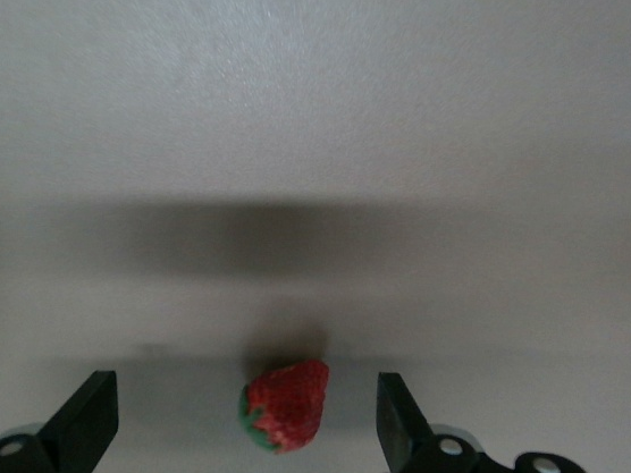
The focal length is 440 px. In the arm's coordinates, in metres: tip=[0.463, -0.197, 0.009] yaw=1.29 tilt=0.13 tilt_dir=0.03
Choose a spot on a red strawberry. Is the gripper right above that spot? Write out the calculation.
Red strawberry: at (280, 404)
Going straight down, the gripper lands at: (248, 382)
Offset right in the picture ≈ 0.011 m
Offset up in the picture ≈ 0.000 m
Picture right, in the arm's axes = (cos(yaw), sin(yaw)) = (cos(1.29), sin(1.29)) = (0.277, 0.961)
Picture up, in the arm's axes = (-sin(yaw), cos(yaw)) = (-0.961, 0.277)
Move = offset right × picture right + offset up × picture up = 0.011 × (0.277, 0.961) + 0.000 × (-0.961, 0.277) = (0.003, 0.011) m
New position = tip + move = (0.463, -0.197) + (0.003, 0.011) = (0.466, -0.186) m
Distance to move = √(0.003² + 0.011²) = 0.011 m
Lined up (within 0.02 m)? 0.011 < 0.02, so yes
